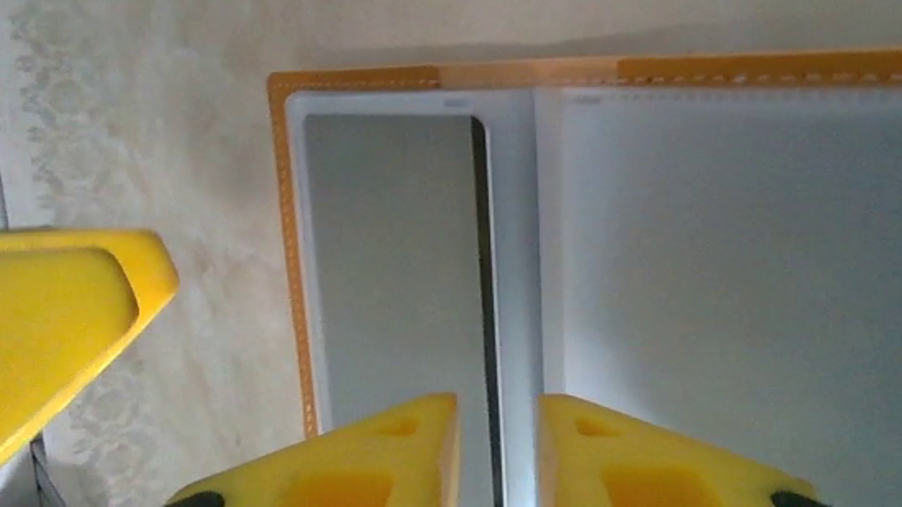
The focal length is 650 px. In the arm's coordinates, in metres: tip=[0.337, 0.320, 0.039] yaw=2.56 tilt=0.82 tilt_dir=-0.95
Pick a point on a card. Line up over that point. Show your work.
Card: pixel (484, 324)
Going straight down, the gripper lands at: (609, 365)
Error right in the image ≈ -0.022 m
Error up in the image ≈ 0.005 m
Image right, in the arm's axes = (cos(yaw), sin(yaw)) = (cos(2.56), sin(2.56)) = (-0.836, 0.549)
Image up, in the arm's axes = (-sin(yaw), cos(yaw)) = (-0.549, -0.836)
Move = error right × image right + error up × image up = -0.022 × (-0.836, 0.549) + 0.005 × (-0.549, -0.836) = (0.016, -0.016) m
Goal = tip + move = (0.337, 0.320) + (0.016, -0.016) = (0.353, 0.304) m
Length of the move = √(0.016² + (-0.016)²) = 0.023 m
Lined up to begin with (within 0.02 m)? 0.023 ≥ 0.02, so no
